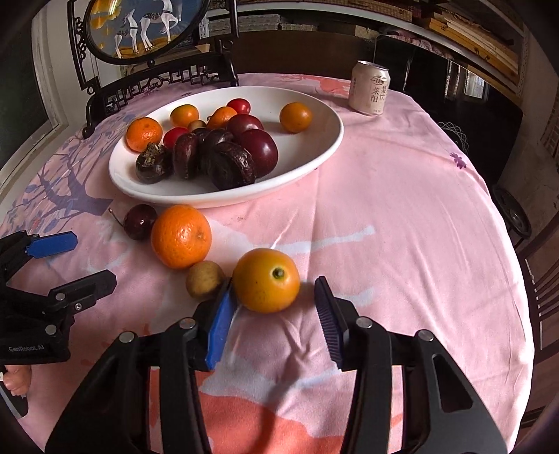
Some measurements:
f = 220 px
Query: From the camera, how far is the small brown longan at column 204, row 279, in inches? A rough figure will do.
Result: That's 4 in.
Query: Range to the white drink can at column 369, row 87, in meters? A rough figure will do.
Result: The white drink can at column 369, row 87 sits about 0.26 m away.
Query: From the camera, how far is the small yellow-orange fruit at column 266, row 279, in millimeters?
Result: Estimated at 100 mm.
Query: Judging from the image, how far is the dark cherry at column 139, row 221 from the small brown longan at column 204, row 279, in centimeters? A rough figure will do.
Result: It's about 7 cm.
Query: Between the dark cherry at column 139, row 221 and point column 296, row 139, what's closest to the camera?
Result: The dark cherry at column 139, row 221.
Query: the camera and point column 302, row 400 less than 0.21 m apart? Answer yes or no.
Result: yes
